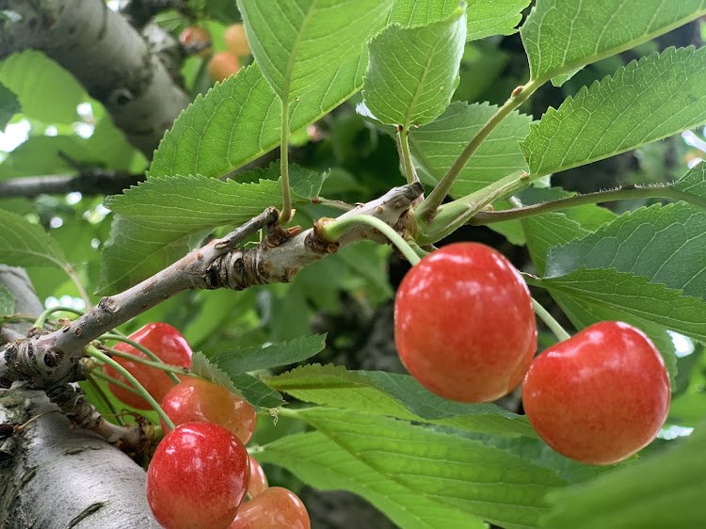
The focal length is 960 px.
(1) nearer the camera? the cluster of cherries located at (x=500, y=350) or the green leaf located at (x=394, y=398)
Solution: the cluster of cherries
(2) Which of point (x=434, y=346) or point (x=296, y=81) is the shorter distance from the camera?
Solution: point (x=434, y=346)
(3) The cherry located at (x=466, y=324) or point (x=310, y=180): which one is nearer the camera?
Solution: the cherry located at (x=466, y=324)
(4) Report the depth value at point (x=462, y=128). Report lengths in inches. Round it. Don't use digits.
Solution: eight inches
